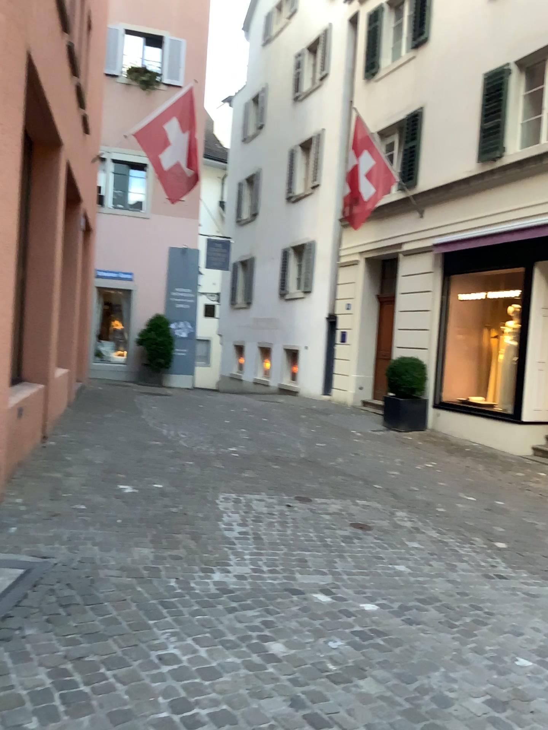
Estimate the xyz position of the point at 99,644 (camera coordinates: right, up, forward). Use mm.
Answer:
(-709, -1179, 2494)

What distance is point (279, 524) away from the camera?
4.80 meters

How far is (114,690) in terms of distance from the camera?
2.21 metres

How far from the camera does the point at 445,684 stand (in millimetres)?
2625

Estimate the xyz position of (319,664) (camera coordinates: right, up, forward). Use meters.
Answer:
(0.20, -1.32, 2.61)

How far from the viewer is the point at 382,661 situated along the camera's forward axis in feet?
8.98

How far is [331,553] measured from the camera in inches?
167

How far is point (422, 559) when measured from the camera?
4398mm

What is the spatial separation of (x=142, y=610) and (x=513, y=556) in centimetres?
325

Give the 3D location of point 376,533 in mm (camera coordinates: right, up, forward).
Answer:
(835, -1419, 4895)

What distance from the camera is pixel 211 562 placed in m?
3.70

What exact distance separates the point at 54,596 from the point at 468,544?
3.37 metres

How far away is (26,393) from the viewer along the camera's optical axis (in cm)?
434

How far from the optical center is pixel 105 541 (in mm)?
3760
